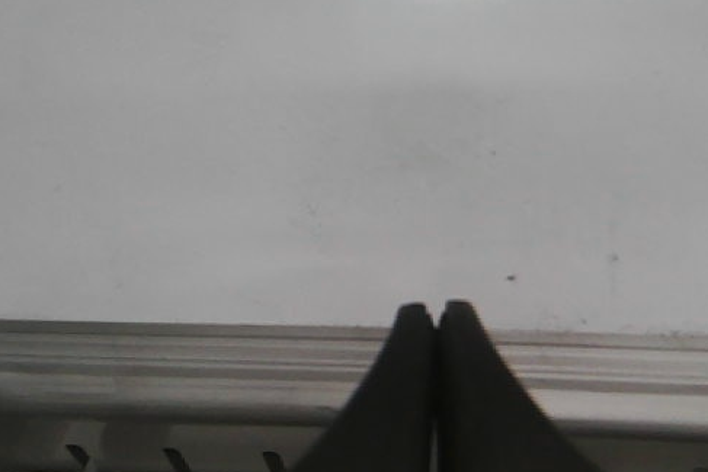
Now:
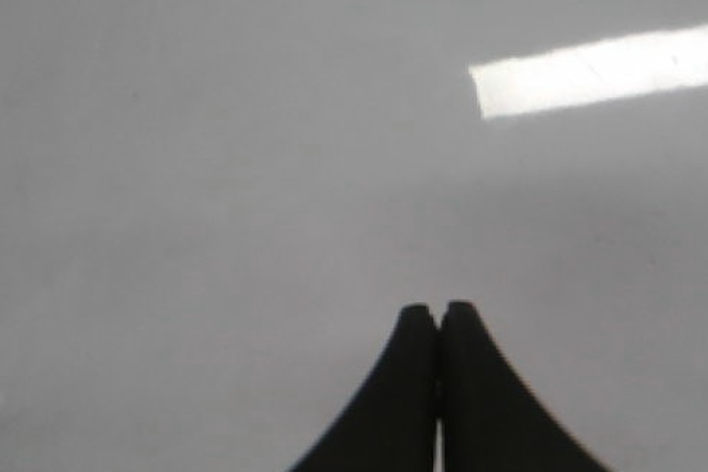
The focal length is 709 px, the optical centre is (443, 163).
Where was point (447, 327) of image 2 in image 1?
on the gripper
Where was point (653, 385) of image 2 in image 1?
[494, 40]
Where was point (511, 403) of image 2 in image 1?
on the gripper
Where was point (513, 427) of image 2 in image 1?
on the gripper
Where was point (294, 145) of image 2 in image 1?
out of view
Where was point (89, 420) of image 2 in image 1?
out of view
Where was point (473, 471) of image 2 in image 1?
on the gripper
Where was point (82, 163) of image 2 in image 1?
out of view
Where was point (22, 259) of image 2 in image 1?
out of view
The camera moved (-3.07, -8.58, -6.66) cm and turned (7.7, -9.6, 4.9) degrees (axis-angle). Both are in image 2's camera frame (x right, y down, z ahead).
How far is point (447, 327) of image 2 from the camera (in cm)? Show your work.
Match in image 1: it moves with the camera, so can't triangulate
Estimated depth ≈ 10.5 cm
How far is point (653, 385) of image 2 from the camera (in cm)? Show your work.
Match in image 1: (494, 40)
Lens distortion: small
Without the rotation = (494, 40) rotated by (-7.7, 9.6, -4.9) degrees = (608, 126)
Shift in y = 126 − 385 = -259 px
Pixels from centre = 126 − 163 = -37 px
Depth = (focal length × move down − pixels from centre × move ahead) / shift = (709 × (-8.58) − (-37) × (-6.66)) / (-259) = (-6083.22 − 246.42) / (-259) = -6329.64 / (-259) = 24.4 cm
